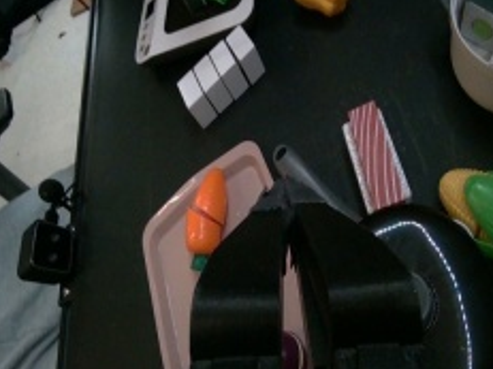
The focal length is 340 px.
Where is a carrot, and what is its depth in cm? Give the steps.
Location: (205, 214)
Edge pixels: (186, 213), (227, 213)
Size in the image = 227 - 186 = 41 px
True size ≈ 4.0 cm
Depth = focal length * true size / size in the image = 340 * 4.0 / 41 = 33.2 cm
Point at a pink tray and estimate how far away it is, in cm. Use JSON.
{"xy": [171, 267], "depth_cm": 35.9}
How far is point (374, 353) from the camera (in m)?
0.071
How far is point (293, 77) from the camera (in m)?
0.399
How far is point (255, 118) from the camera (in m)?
0.397
